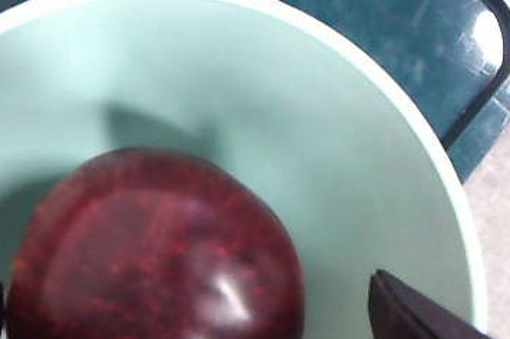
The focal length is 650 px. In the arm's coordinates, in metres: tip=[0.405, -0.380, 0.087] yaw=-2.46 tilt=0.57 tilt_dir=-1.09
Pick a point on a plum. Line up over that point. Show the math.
Plum: at (186, 283)
Going straight down, the gripper lands at: (194, 292)
Error right in the image ≈ -0.002 m
Error up in the image ≈ 0.002 m
Image right, in the arm's axes = (cos(yaw), sin(yaw)) = (cos(-2.46), sin(-2.46)) = (-0.777, -0.630)
Image up, in the arm's axes = (-sin(yaw), cos(yaw)) = (0.630, -0.777)
Move = error right × image right + error up × image up = -0.002 × (-0.777, -0.630) + 0.002 × (0.630, -0.777) = (0.003, 0.000) m
Target = tip + move = (0.405, -0.380) + (0.003, 0.000) = (0.408, -0.380) m
Length of the move = √(0.003² + 0.000²) = 0.003 m
Already lined up (within 0.02 m)? 0.003 < 0.02, so yes
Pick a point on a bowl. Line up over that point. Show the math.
Bowl: at (365, 121)
Going straight down, the gripper lands at: (194, 292)
Error right in the image ≈ 0.037 m
Error up in the image ≈ 0.034 m
Image right, in the arm's axes = (cos(yaw), sin(yaw)) = (cos(-2.46), sin(-2.46)) = (-0.777, -0.630)
Image up, in the arm's axes = (-sin(yaw), cos(yaw)) = (0.630, -0.777)
Move = error right × image right + error up × image up = 0.037 × (-0.777, -0.630) + 0.034 × (0.630, -0.777) = (-0.007, -0.050) m
Target = tip + move = (0.405, -0.380) + (-0.007, -0.050) = (0.398, -0.430) m
Length of the move = √((-0.007)² + (-0.050)²) = 0.050 m
Already lined up (within 0.02 m)? 0.050 ≥ 0.02, so no
